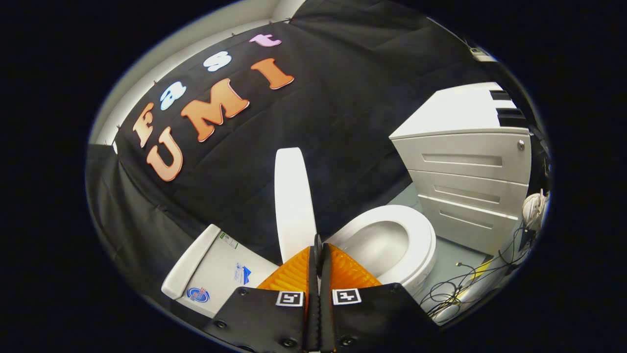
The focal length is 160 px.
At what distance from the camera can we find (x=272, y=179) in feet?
3.198

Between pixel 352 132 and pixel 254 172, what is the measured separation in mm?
739

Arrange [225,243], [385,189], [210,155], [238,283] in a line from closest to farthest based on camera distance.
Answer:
[238,283]
[225,243]
[210,155]
[385,189]

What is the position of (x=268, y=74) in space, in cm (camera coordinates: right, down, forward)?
(-33.6, -81.7, 79.9)

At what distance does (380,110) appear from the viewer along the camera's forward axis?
3.556 feet

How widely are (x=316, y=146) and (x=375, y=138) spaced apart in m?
0.485

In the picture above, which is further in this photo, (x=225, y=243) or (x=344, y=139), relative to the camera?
(x=344, y=139)

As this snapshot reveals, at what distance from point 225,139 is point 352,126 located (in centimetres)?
86.2

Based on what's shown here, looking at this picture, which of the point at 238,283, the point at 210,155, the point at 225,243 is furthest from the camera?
the point at 210,155

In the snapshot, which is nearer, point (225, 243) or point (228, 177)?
point (225, 243)

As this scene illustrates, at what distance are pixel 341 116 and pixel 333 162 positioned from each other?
372 millimetres

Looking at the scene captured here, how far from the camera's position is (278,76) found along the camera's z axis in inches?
32.37

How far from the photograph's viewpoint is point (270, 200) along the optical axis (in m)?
1.006

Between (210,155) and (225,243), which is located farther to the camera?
(210,155)

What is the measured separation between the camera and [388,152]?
1206 mm

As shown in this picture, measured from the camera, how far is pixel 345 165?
112.5cm

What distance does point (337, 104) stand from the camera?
0.980 metres

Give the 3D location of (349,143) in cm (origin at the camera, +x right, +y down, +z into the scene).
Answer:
(22.8, -28.7, 108.7)

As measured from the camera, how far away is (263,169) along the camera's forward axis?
0.943 meters

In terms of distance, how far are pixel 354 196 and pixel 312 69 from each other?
115.8 cm

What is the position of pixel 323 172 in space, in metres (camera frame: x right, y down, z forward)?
(0.034, -0.053, 1.093)

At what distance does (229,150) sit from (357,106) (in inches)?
37.55

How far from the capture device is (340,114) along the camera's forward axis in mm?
1006
